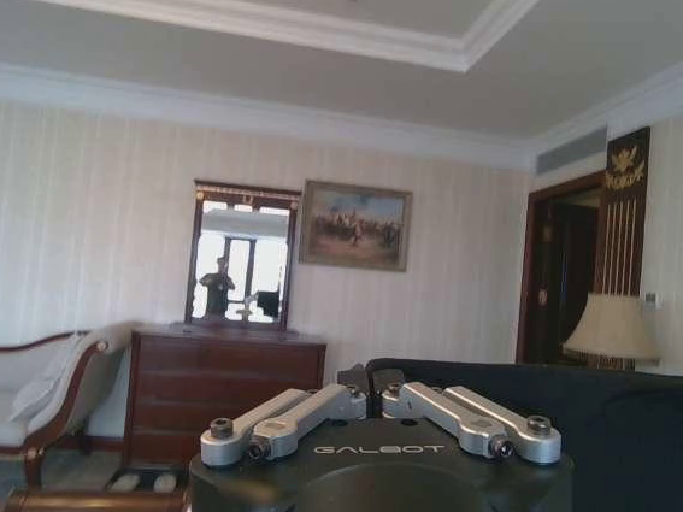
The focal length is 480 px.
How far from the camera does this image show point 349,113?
346.1 centimetres

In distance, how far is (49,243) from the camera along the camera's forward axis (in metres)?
3.13

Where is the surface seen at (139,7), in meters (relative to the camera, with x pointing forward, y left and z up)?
(2.335, 0.990, 1.214)

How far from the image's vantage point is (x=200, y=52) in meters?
2.68

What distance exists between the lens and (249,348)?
2868 mm

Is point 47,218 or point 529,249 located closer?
point 47,218

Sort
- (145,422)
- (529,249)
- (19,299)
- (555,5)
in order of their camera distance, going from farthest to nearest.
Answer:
(529,249), (19,299), (145,422), (555,5)

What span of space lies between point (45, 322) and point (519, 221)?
11.488 ft

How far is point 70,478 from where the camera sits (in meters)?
2.65

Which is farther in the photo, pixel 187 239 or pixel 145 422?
pixel 187 239

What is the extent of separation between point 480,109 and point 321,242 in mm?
1409

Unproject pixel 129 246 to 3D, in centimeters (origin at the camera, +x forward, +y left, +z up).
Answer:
(322.4, 144.6, 6.4)

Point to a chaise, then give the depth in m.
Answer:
[22, 394], 2.588 m

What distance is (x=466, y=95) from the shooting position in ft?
9.83

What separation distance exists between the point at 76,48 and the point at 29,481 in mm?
2377

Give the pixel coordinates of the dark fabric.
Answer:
(625, 443)

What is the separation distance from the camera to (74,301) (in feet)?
10.32

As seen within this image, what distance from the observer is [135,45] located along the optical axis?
265.4 cm

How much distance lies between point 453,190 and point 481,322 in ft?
3.39
